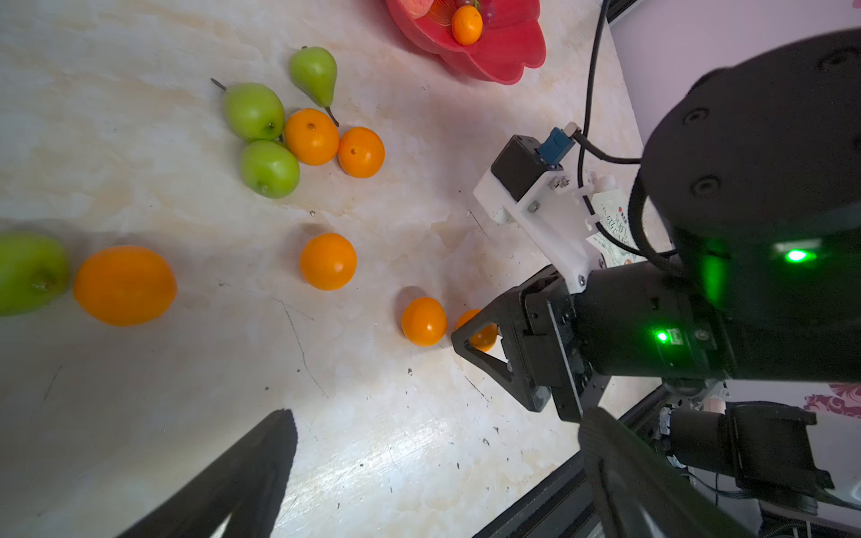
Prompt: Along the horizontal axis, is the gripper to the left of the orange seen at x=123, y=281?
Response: no

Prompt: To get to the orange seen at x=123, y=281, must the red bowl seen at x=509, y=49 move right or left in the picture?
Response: left

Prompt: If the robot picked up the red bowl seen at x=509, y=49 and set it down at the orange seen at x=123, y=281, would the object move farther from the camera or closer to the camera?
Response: closer

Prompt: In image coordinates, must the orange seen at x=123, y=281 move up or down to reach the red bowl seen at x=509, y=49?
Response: up

